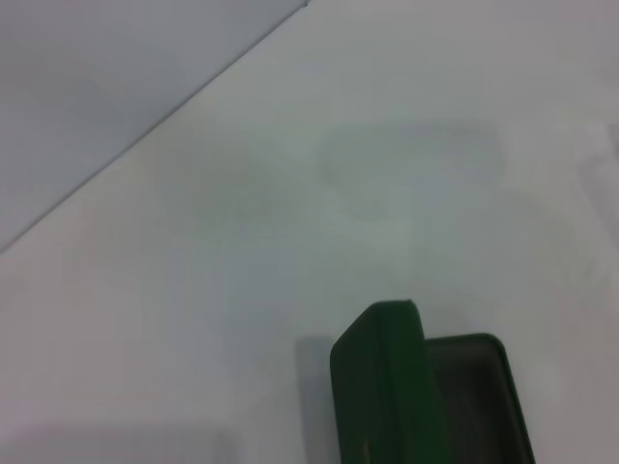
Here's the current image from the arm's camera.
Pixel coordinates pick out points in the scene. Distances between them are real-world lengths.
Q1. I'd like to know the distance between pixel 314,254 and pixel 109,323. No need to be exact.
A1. 109mm.

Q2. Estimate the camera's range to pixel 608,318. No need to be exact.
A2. 290mm.

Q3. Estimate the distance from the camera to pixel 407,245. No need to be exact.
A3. 310mm.

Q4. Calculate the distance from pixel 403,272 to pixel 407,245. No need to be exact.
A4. 16mm.

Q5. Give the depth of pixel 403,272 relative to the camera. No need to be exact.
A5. 303mm.

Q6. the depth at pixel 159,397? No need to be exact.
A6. 279mm.

